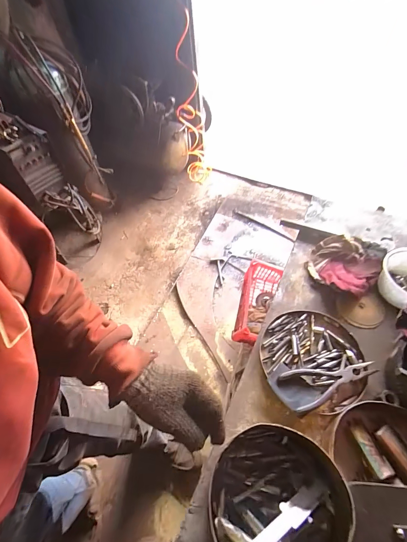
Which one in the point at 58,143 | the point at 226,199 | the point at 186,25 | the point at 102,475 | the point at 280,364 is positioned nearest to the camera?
the point at 280,364

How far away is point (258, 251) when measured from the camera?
1.511m

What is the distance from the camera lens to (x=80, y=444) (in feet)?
1.540

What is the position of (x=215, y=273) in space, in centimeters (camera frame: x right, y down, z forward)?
(6.6, 1.4, 147.0)

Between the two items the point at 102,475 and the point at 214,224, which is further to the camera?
the point at 214,224

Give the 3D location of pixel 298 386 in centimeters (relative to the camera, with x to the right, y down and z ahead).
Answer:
(17.9, 21.7, 49.3)

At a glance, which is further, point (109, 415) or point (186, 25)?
point (186, 25)

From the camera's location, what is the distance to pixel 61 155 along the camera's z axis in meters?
1.397

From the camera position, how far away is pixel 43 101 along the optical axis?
116.8 cm

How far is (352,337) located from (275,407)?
214 millimetres

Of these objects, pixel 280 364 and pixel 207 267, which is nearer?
pixel 280 364

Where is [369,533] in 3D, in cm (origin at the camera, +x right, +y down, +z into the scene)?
(22.1, 35.1, 35.1)

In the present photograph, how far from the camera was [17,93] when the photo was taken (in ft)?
3.815

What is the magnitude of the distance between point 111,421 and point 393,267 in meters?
0.703

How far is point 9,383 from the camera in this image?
242 mm

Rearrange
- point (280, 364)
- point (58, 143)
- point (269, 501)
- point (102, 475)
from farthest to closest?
point (58, 143) → point (102, 475) → point (280, 364) → point (269, 501)

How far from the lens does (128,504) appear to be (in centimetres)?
100.8

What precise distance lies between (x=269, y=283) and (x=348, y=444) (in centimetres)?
67.6

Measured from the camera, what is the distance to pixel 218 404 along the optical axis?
348mm

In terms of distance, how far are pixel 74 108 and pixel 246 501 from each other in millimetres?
1658

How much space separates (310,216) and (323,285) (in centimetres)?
23.9

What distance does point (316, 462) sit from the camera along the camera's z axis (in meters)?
0.424

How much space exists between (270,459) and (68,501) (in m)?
0.747
